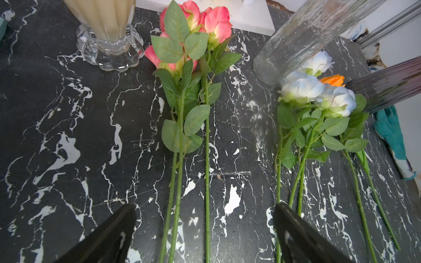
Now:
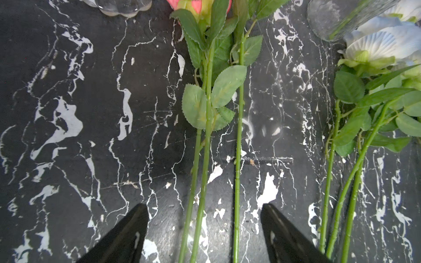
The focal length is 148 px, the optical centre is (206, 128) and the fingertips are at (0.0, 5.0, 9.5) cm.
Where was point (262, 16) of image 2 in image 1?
[219, 71]
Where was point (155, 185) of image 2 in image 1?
[139, 200]
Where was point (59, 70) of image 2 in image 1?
[63, 111]
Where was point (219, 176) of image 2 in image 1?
[192, 190]
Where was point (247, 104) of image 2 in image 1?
[212, 132]
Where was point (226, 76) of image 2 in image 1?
[194, 112]
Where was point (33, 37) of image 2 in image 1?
[45, 87]
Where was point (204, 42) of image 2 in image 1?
[178, 89]
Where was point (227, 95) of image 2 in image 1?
[197, 125]
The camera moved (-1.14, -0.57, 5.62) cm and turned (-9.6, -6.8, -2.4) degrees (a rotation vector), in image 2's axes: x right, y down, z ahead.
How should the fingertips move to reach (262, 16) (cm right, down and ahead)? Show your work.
Match in image 1: (219, 71)
Lens distortion: small
Without the rotation = (219, 71) rotated by (9.6, 6.8, 2.4) degrees = (242, 40)
Disparity in y = 40 - 16 = 24 px
Pixels from centre = 40 - 128 = -88 px
Depth = (focal length · move down - pixels from centre · move ahead) / disparity = (148 · (-0.57) - (-88) · 5.62) / 24 = (-84.36 - (-494.56)) / 24 = 410.2 / 24 = 17.1 cm
Right of the camera ≈ 6.6 cm
Down from the camera ≈ -12.1 cm
From the fingertips = (right, down, depth) - fingertips = (6.6, -12.1, 17.1) - (0.0, 5.0, 9.5) = (6.6, -17.1, 7.6) cm
If I closed now, would that point be between the fingertips? no
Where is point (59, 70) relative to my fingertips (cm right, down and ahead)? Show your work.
Match in image 1: (63, 111)
Lens distortion: small
Without the rotation = (63, 111) rotated by (9.6, 6.8, 2.4) degrees = (91, 83)
Disparity in x = 91 - 59 = 32 px
Pixels from centre = 91 - 206 = -115 px
Depth = (focal length · move right - pixels from centre · move ahead) / disparity = (148 · (-1.14) - (-115) · 5.62) / 32 = (-168.72 - (-646.3)) / 32 = 477.58 / 32 = 14.9 cm
Right of the camera ≈ -14.9 cm
Down from the camera ≈ -5.5 cm
From the fingertips = (right, down, depth) - fingertips = (-14.9, -5.5, 14.9) - (0.0, 5.0, 9.5) = (-14.9, -10.5, 5.4) cm
If I closed now, would that point be between the fingertips? no
